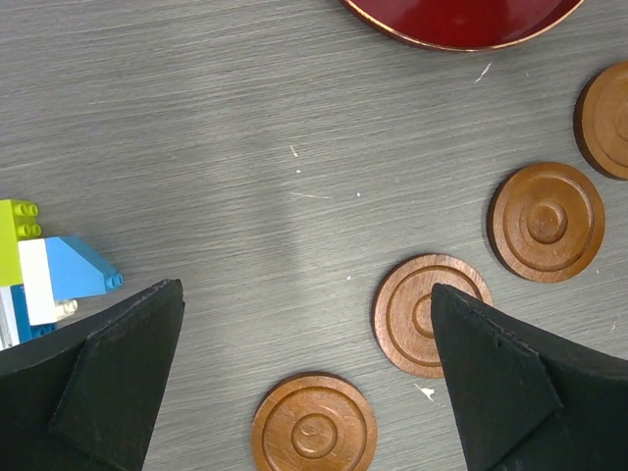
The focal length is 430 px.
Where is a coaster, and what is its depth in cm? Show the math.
Location: (546, 226)
Edges: (546, 163), (546, 282)
Apparent size = 282 - 163 = 119 px
Actual size: about 10.7 cm
Distance from the camera = focal length * actual size / apparent size = 430 * 10.7 / 119 = 38.7 cm
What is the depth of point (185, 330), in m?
0.359
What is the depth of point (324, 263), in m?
0.370
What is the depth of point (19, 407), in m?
0.066
